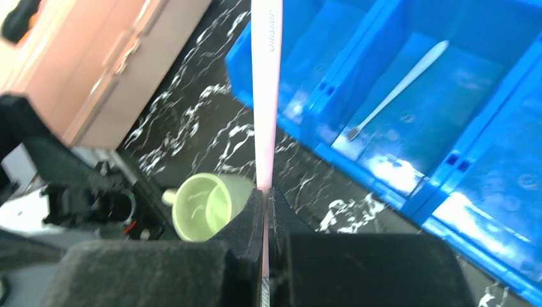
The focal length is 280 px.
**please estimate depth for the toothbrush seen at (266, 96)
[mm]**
About 132 mm from the camera.

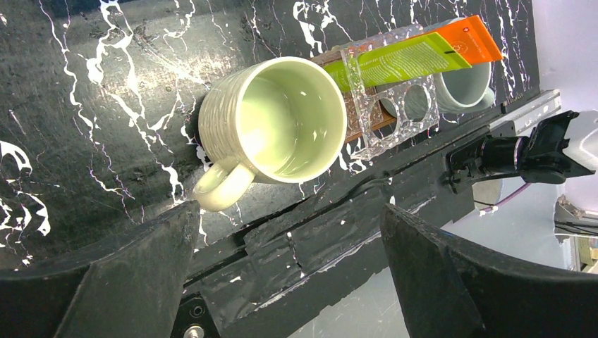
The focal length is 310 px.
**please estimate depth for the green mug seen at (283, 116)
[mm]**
About 296 mm from the camera.

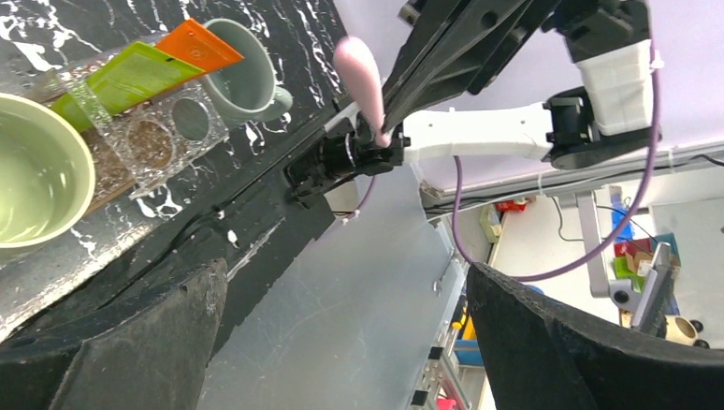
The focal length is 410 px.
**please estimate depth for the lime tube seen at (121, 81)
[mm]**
About 262 mm from the camera.

